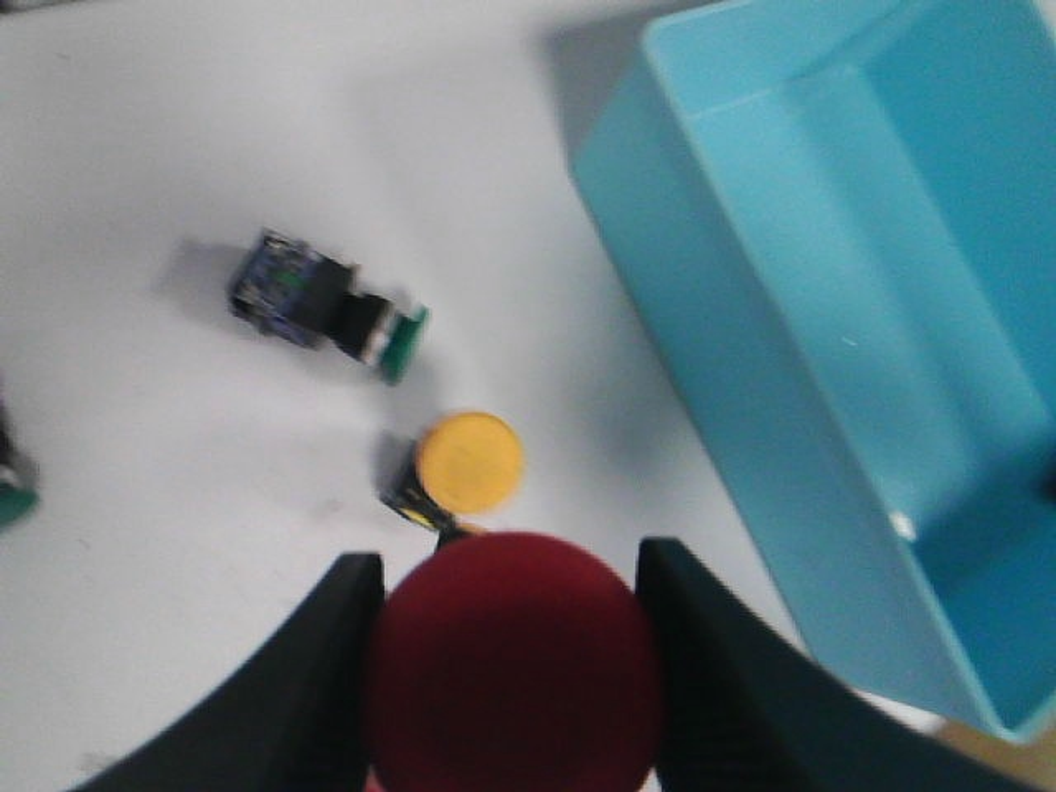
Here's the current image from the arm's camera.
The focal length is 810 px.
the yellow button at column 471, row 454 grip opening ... 3.8 centimetres.
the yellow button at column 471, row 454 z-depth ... 28.8 centimetres.
